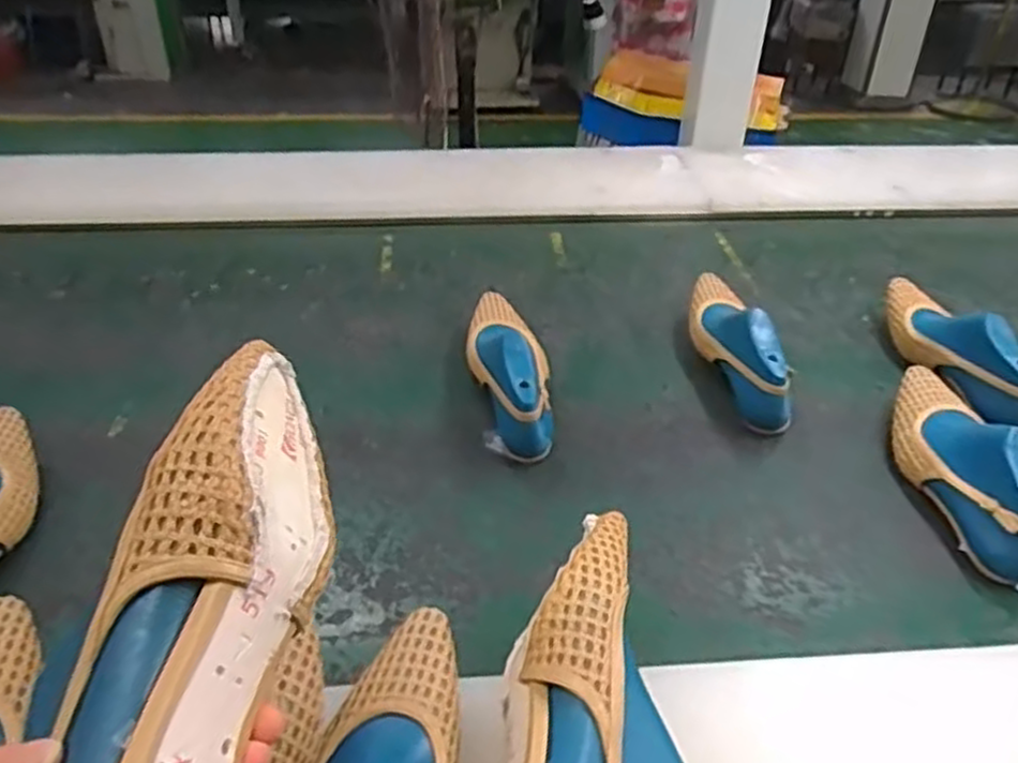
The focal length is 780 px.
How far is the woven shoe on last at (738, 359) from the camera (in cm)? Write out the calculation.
Opposite edges: (696, 279), (790, 422)
Physical size ≈ 19.5 cm
Size in the image = √((790 − 696)² + (422 − 279)²) = 171 px
Depth = focal length × physical size / size in the image = 780 × 19.5 / 171 = 88.9 cm
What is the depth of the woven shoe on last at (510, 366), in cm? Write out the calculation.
Opposite edges: (491, 291), (530, 463)
Physical size ≈ 19.3 cm
Size in the image = √((530 − 491)² + (463 − 291)²) = 176 px
Depth = focal length × physical size / size in the image = 780 × 19.3 / 176 = 85.5 cm
